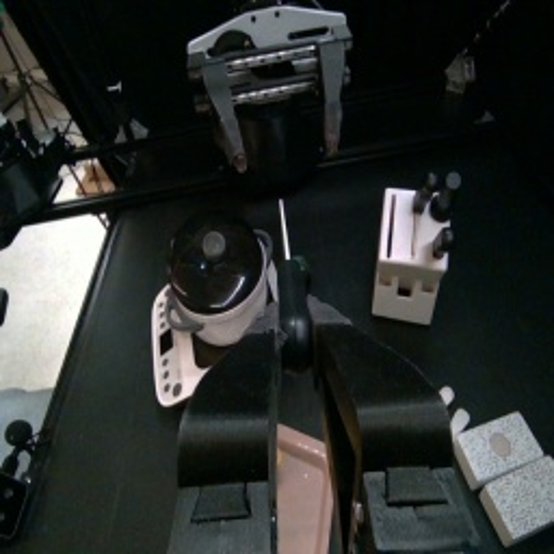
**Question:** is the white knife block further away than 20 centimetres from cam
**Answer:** Yes

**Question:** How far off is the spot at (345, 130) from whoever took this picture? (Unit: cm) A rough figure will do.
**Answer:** 66 centimetres

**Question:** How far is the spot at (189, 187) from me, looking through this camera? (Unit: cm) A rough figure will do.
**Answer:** 63 centimetres

